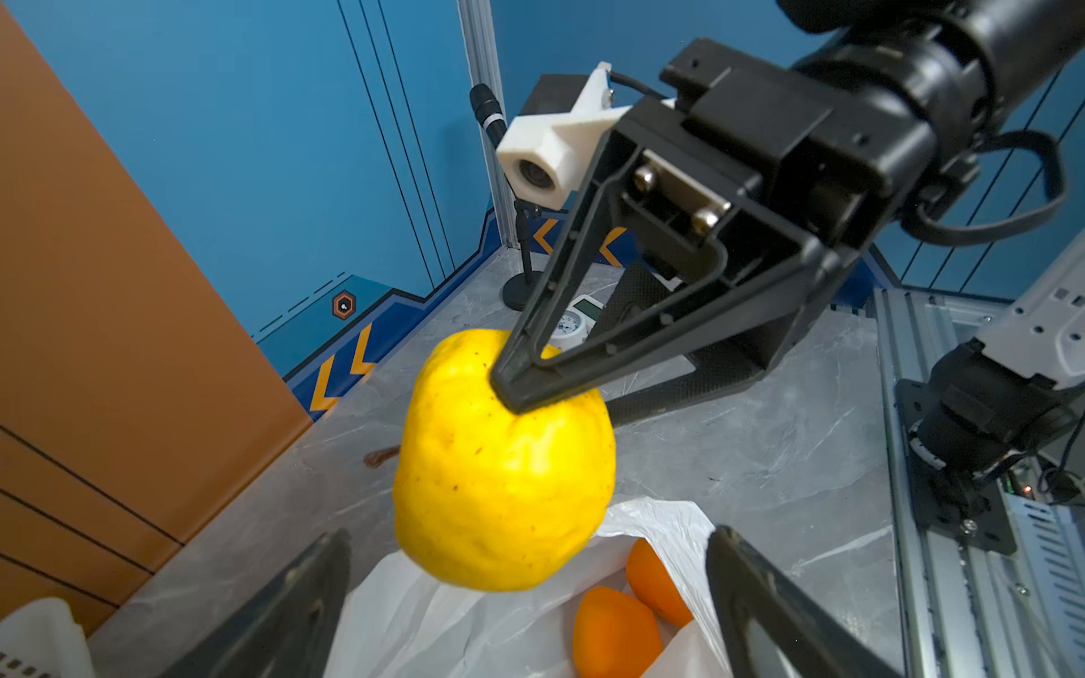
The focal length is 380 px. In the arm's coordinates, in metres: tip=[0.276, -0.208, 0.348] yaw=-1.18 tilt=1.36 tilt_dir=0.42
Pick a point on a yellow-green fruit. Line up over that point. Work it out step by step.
Yellow-green fruit: pixel (503, 490)
Going straight down, the gripper lands at: (526, 553)
Gap right in the image ≈ -0.004 m
Gap up in the image ≈ 0.008 m
Image right, in the arm's axes = (cos(yaw), sin(yaw)) = (cos(-1.18), sin(-1.18)) = (0.381, -0.925)
Image up, in the arm's axes = (-sin(yaw), cos(yaw)) = (0.925, 0.381)
Move = gap right × image right + gap up × image up = -0.004 × (0.381, -0.925) + 0.008 × (0.925, 0.381) = (0.006, 0.007) m
Target = tip + move = (0.276, -0.208) + (0.006, 0.007) = (0.282, -0.201) m
Distance to move = √(0.006² + 0.007²) = 0.009 m
Lined up to begin with (within 0.02 m)? 0.009 < 0.02, so yes
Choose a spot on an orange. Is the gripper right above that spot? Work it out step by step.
Orange: pixel (616, 634)
Going straight down, the gripper lands at: (526, 553)
Gap right in the image ≈ 0.035 m
Gap up in the image ≈ 0.055 m (measured parallel to the ground, though from here the point appears below the landing spot)
Image right, in the arm's axes = (cos(yaw), sin(yaw)) = (cos(-1.18), sin(-1.18)) = (0.381, -0.925)
Image up, in the arm's axes = (-sin(yaw), cos(yaw)) = (0.925, 0.381)
Move = gap right × image right + gap up × image up = 0.035 × (0.381, -0.925) + 0.055 × (0.925, 0.381) = (0.064, -0.011) m
Target = tip + move = (0.276, -0.208) + (0.064, -0.011) = (0.340, -0.219) m
Distance to move = √(0.064² + (-0.011)²) = 0.065 m
Lined up (within 0.02 m)? 0.065 ≥ 0.02, so no
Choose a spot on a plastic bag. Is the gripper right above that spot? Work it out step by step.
Plastic bag: pixel (420, 627)
Going straight down, the gripper lands at: (526, 553)
Gap right in the image ≈ -0.095 m
Gap up in the image ≈ 0.039 m (measured parallel to the ground, though from here the point appears below the landing spot)
Image right, in the arm's axes = (cos(yaw), sin(yaw)) = (cos(-1.18), sin(-1.18)) = (0.381, -0.925)
Image up, in the arm's axes = (-sin(yaw), cos(yaw)) = (0.925, 0.381)
Move = gap right × image right + gap up × image up = -0.095 × (0.381, -0.925) + 0.039 × (0.925, 0.381) = (0.000, 0.103) m
Target = tip + move = (0.276, -0.208) + (0.000, 0.103) = (0.276, -0.105) m
Distance to move = √(0.000² + 0.103²) = 0.103 m
Lined up (within 0.02 m)? 0.103 ≥ 0.02, so no
